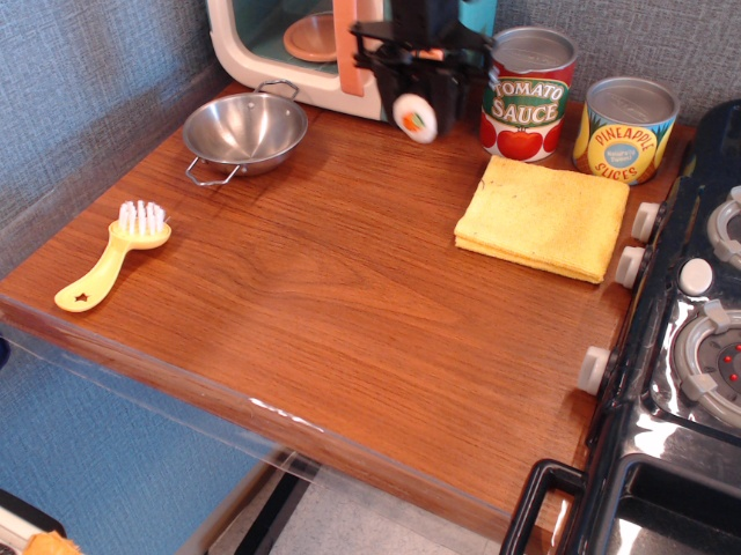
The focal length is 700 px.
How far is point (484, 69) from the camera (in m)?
0.44
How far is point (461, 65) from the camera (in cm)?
44.6
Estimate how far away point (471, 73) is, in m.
0.45
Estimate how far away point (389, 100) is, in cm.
48.1
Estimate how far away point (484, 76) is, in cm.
44.2
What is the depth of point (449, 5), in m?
0.44
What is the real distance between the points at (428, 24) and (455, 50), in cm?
2.2
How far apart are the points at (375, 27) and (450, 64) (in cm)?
5.9
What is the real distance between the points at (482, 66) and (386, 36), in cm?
6.6
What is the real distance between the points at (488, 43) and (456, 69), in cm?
2.5
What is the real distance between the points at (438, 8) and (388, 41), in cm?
3.9
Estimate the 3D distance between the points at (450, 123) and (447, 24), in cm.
6.2
